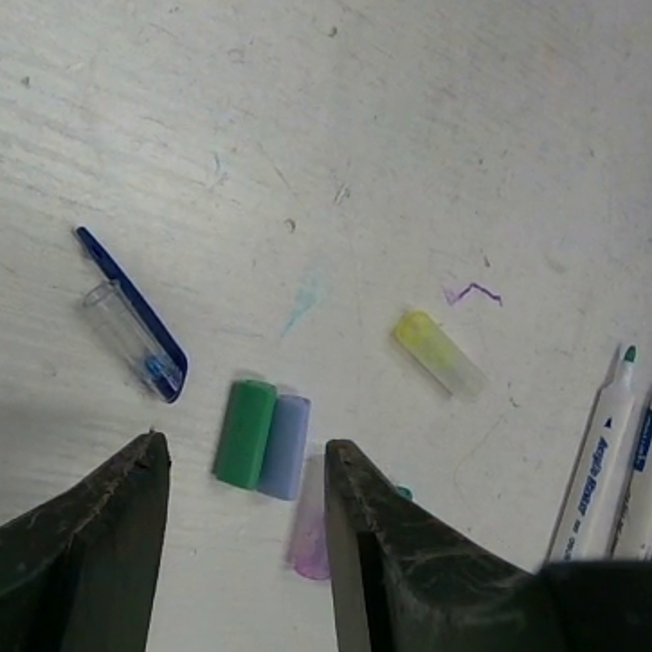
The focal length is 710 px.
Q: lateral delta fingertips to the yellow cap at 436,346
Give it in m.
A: right 0.060 metres
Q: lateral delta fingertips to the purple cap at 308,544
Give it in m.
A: right 0.018 metres
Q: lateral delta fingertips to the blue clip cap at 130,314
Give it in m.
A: left 0.031 metres
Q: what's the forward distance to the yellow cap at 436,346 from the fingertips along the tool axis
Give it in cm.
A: 7.4 centimetres
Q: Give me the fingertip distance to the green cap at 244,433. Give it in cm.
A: 5.6 centimetres
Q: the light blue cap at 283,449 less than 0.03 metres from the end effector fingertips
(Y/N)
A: N
